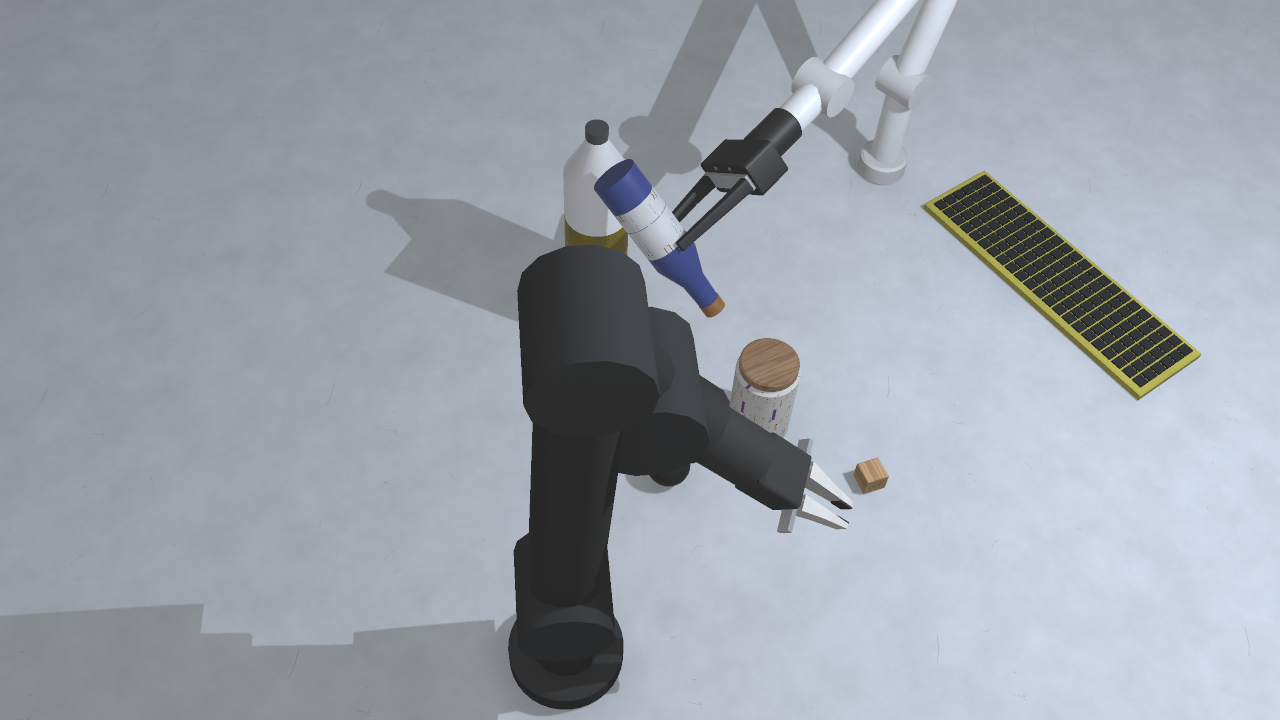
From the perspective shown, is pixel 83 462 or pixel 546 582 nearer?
pixel 546 582

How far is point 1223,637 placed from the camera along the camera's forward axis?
4.883 ft

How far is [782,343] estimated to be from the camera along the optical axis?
5.074ft

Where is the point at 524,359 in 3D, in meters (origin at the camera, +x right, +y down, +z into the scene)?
(-0.087, 0.000, 0.919)

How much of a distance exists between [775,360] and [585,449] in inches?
22.65

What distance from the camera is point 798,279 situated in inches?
70.89

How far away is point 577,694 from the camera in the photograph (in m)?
1.385

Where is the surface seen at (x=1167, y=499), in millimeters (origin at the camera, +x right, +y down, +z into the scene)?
(693, 183, 1600)

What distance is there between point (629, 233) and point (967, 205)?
635 millimetres

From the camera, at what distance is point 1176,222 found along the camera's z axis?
6.208 feet

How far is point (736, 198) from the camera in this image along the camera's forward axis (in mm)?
1522

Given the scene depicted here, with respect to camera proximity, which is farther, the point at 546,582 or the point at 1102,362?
the point at 1102,362

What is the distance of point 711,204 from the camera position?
74.15 inches

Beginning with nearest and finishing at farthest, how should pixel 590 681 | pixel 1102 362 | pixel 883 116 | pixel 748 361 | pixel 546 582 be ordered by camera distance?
1. pixel 546 582
2. pixel 590 681
3. pixel 748 361
4. pixel 1102 362
5. pixel 883 116

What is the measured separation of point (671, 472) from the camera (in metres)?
1.547

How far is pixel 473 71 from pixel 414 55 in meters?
0.109

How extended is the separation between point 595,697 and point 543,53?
1139 mm
